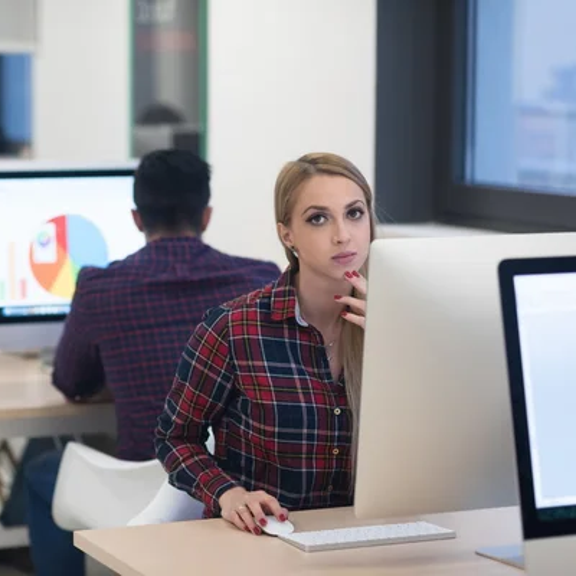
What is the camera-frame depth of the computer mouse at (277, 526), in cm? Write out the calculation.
Edges: (262, 523), (294, 531)
True size parallel to the image plane ≈ 4.8 cm
Apparent size = √((294 - 262)² + (531 - 523)²) = 33 px
Focal length ≈ 2070 px
Depth = focal length · true size / apparent size = 2070 · 4.8 / 33 = 301.1 cm
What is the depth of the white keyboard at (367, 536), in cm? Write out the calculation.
Edges: (288, 543), (448, 529)
True size parallel to the image plane ≈ 23.4 cm
Apparent size = √((448 - 288)² + (543 - 529)²) = 161 px
Depth = focal length · true size / apparent size = 2070 · 23.4 / 161 = 300.9 cm
